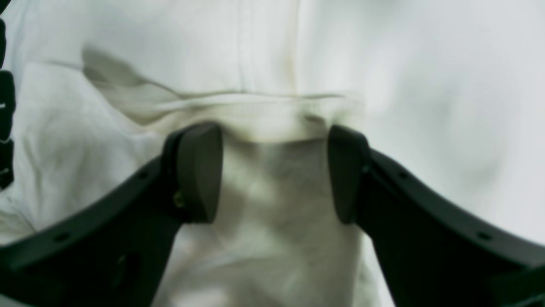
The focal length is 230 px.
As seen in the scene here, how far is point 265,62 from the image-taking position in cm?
12.7

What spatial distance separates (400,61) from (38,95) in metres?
0.192

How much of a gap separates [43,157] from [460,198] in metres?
0.224

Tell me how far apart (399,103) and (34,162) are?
0.640ft

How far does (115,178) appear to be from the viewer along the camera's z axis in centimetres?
12.2

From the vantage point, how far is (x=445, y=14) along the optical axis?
12.2 cm

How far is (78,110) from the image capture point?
12.0 cm

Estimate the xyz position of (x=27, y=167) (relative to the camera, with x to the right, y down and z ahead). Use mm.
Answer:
(-128, 7, 119)

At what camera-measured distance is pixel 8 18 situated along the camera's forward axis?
0.430 ft

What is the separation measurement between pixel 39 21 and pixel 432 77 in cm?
21.9

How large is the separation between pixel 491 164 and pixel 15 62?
26.3cm

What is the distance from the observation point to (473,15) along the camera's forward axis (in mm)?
121

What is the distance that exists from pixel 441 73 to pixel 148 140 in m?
0.160

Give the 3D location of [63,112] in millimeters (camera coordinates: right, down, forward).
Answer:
(-109, -21, 120)

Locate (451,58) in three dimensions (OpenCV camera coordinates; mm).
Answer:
(95, -51, 124)

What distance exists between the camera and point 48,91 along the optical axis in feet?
0.396

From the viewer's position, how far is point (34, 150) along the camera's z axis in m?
0.119

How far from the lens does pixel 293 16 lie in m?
0.123
